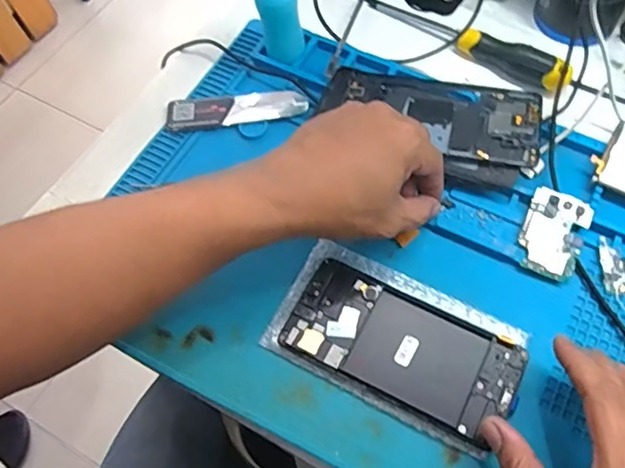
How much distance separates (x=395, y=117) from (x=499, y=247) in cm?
13.4

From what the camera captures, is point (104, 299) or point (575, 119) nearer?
point (104, 299)

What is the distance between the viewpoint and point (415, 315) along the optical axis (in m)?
0.386

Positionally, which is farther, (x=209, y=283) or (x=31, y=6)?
(x=31, y=6)

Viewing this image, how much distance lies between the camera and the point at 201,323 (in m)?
0.411

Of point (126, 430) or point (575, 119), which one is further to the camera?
point (126, 430)

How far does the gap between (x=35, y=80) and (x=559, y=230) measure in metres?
1.638

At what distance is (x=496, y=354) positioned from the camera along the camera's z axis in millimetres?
367

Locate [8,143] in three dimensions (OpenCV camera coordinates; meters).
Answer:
(-0.798, -0.241, 1.562)

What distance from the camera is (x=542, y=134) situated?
1.449 feet

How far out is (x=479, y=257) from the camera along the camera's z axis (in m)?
0.413

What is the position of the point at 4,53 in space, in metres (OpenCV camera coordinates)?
(-0.808, -0.480, 1.563)

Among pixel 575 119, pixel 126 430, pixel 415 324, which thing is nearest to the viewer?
pixel 415 324

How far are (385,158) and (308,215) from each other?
0.198 feet

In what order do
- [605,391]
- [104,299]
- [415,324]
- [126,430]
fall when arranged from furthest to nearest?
[126,430] > [415,324] > [104,299] > [605,391]

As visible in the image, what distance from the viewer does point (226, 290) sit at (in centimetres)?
41.7

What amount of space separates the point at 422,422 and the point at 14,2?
1593 millimetres

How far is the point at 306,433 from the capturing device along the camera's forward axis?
372 mm

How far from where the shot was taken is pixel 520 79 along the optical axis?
477 mm

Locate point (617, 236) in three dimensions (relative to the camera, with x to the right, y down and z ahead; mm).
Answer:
(235, 2, 404)

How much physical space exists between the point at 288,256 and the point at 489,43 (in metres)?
0.265

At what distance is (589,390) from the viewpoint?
0.950 feet

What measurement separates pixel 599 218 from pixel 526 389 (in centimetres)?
14.8
